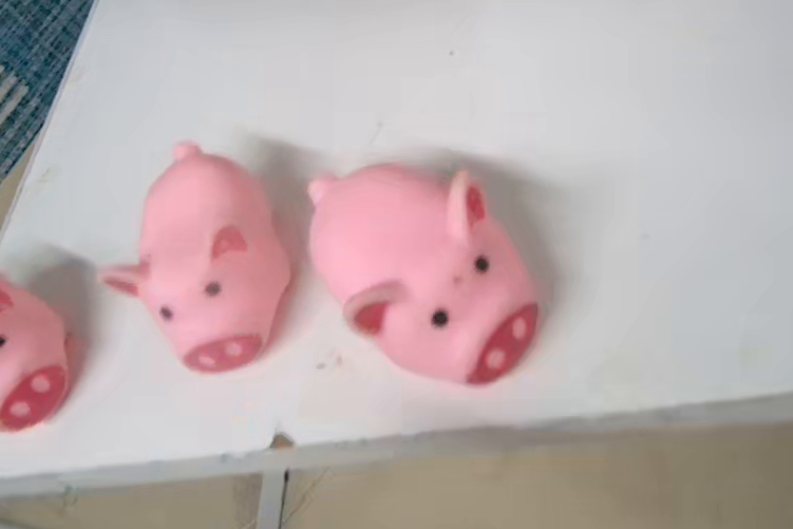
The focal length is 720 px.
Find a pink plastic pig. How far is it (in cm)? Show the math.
Pixel: (417, 260)
Endpoints: (364, 169), (488, 383)
Size in pixels = √((488 − 364)² + (383 − 169)²) = 247 px
True size ≈ 4.4 cm
Depth = focal length × true size ÷ size in pixels = 720 × 4.4 ÷ 247 = 12.8 cm
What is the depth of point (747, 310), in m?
0.121
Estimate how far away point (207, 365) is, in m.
0.153
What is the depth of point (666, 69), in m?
0.153
